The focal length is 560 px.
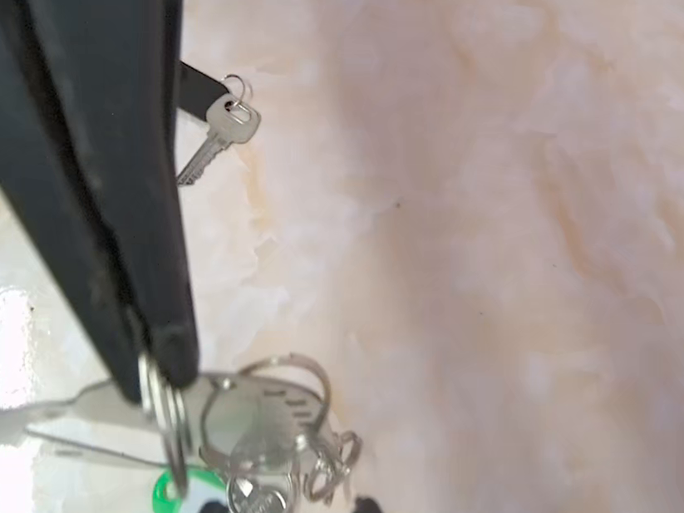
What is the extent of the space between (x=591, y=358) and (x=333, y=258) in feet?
0.38

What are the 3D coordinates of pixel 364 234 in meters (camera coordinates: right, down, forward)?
(0.009, -0.010, 0.261)

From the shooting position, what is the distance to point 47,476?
21.1 centimetres

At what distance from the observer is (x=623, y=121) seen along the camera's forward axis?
0.30m

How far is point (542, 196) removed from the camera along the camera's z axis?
0.28m

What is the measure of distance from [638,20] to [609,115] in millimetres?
69

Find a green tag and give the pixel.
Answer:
[171, 503]

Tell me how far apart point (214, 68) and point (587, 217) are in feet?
0.65

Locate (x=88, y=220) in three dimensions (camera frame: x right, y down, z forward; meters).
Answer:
(-0.029, -0.004, 0.061)

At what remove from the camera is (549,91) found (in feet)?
0.99

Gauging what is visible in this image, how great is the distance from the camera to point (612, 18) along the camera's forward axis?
324 millimetres

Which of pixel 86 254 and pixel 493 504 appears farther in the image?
pixel 493 504

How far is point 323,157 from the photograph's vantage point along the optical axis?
0.27 metres

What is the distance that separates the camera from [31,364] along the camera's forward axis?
0.22 metres

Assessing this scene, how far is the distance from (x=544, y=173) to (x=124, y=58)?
0.26 m

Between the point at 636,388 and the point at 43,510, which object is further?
the point at 636,388

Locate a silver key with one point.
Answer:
[258,503]

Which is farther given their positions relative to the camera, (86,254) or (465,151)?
(465,151)

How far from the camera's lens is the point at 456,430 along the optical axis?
23.6cm
